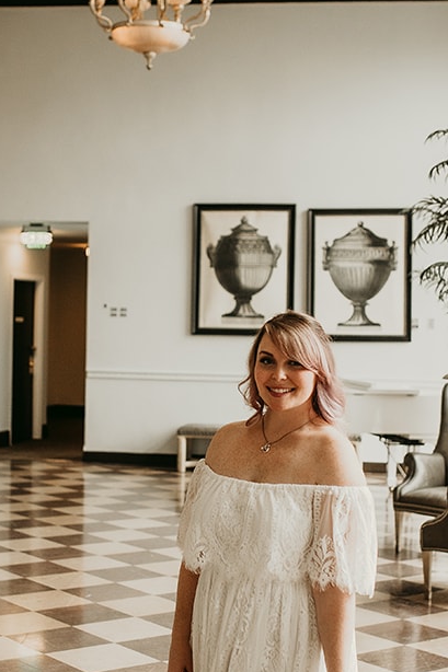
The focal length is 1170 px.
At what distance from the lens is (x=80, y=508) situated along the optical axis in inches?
389

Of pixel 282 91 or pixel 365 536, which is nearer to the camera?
pixel 365 536

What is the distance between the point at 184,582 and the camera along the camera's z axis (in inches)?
104

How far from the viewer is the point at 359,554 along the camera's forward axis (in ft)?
7.93

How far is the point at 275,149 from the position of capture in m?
13.1

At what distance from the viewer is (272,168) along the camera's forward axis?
13.1m

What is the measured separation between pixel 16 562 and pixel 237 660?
521 centimetres

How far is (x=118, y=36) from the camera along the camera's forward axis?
882 cm

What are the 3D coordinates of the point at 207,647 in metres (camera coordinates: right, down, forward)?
(-0.04, 0.69, 2.54)

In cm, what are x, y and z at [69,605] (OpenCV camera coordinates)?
(-85, 149, 632)

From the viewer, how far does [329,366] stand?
260 centimetres

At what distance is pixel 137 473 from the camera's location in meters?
12.6

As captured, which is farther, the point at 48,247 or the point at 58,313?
the point at 58,313

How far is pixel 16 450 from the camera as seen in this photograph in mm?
14512

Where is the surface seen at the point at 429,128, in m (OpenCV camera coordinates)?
(2.22, -2.24, 12.97)

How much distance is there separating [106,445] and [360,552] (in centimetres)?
1121

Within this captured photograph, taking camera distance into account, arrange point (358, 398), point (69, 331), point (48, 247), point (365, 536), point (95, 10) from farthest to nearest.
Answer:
point (69, 331), point (48, 247), point (358, 398), point (95, 10), point (365, 536)

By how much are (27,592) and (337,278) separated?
7087 mm

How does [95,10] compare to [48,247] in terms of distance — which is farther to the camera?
[48,247]

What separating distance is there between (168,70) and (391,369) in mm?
4167

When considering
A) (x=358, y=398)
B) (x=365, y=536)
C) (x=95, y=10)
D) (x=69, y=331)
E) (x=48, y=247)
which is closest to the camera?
(x=365, y=536)

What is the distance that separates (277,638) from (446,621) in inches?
162

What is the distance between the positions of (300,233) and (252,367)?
1052cm
